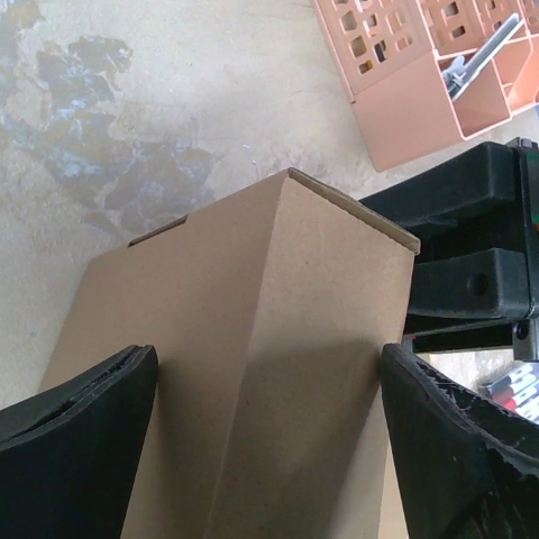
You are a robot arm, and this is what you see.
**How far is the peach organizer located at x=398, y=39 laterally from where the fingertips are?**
8.9 cm to the right

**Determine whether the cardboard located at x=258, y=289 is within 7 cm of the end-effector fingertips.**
yes

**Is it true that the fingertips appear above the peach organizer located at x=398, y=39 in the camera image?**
no

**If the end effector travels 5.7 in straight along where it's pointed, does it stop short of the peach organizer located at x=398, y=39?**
yes

